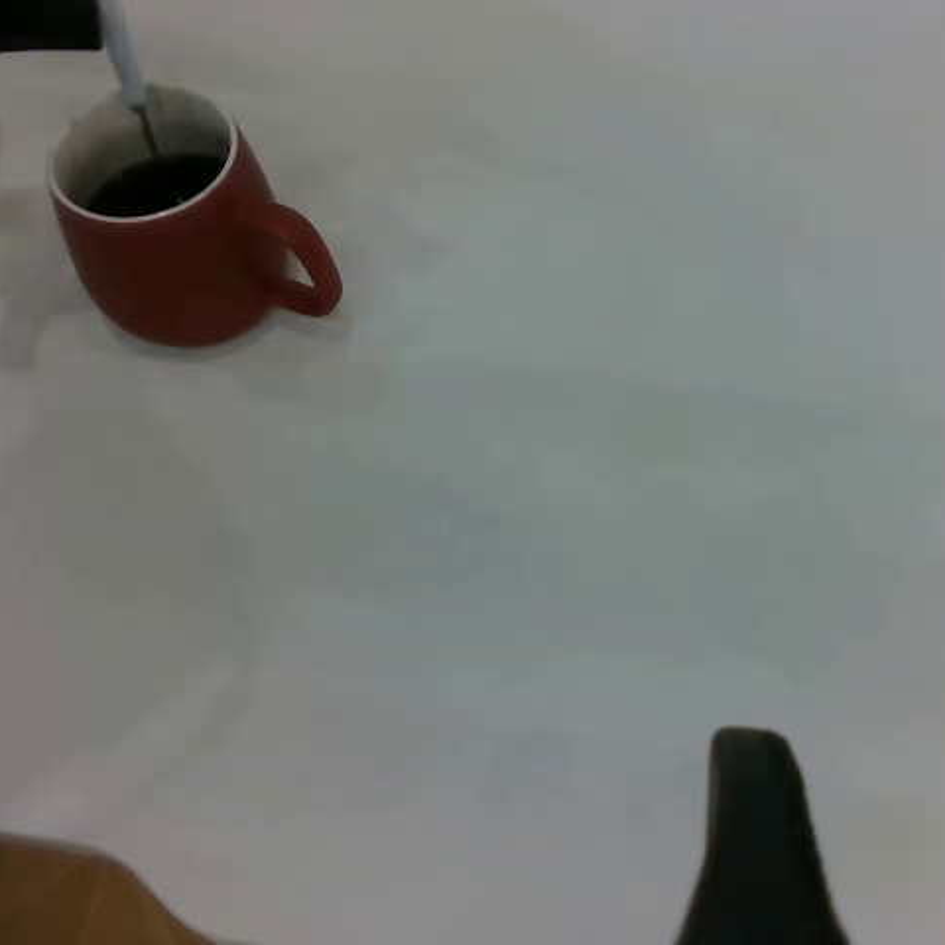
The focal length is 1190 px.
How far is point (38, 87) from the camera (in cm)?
64.9
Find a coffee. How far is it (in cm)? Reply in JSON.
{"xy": [150, 188], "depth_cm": 55.1}
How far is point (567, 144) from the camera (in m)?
0.633
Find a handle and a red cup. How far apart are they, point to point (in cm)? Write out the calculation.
Handle: pixel (272, 221), depth ≈ 52.0 cm
Red cup: pixel (189, 274), depth ≈ 52.0 cm
Offset across the image ≈ 4.2 cm
Depth offset = 52.0 - 52.0 = 0.0 cm
Straight-line distance = sqrt(offset across the image^2 + depth offset^2) = sqrt(4.2^2 + 0.0^2) = 4.2 cm
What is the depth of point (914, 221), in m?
0.608
